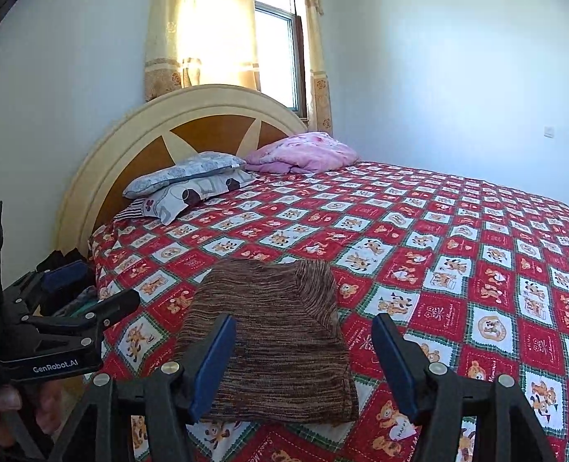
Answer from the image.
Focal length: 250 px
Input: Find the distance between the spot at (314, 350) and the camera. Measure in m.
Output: About 0.252 metres
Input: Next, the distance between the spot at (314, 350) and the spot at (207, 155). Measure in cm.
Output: About 102.3 centimetres
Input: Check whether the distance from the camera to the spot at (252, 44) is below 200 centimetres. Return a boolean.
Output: True
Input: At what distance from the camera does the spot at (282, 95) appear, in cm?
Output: About 175.8 centimetres
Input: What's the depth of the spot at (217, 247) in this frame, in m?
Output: About 0.554 metres
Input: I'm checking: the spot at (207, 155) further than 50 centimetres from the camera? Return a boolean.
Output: True
